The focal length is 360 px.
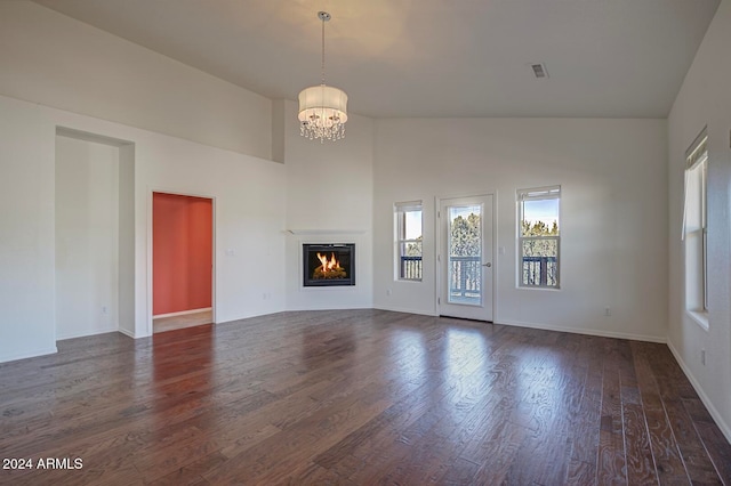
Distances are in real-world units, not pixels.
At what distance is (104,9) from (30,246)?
9.29ft

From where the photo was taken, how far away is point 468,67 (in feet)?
13.5

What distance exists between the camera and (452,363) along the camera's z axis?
3.76 metres

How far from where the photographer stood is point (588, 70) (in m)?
3.62

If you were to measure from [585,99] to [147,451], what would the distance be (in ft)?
17.8

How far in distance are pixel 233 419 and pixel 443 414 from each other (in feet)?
4.97

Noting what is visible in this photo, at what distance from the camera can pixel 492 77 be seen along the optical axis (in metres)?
4.21

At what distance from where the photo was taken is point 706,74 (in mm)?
2828

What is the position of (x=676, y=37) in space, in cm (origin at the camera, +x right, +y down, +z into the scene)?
(250, -166, 288)

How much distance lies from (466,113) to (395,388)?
4.46 metres

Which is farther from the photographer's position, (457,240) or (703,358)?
(457,240)

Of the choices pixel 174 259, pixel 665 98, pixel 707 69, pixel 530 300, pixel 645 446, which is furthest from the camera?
pixel 174 259

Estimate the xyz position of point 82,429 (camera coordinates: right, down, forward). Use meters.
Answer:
(-1.90, 1.26, 2.41)

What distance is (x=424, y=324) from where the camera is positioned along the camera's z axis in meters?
5.66

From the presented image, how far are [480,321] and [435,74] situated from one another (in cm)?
377

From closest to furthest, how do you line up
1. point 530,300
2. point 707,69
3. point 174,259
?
1. point 707,69
2. point 530,300
3. point 174,259

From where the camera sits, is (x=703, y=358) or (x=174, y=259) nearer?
(x=703, y=358)

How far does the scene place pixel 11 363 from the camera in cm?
372

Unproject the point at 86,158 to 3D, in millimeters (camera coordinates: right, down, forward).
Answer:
(-3751, -1143, 4805)

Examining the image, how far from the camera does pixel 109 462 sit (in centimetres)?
204

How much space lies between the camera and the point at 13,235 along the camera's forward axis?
12.5 feet

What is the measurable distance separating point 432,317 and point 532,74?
12.9 ft

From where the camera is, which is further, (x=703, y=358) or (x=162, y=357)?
(x=162, y=357)
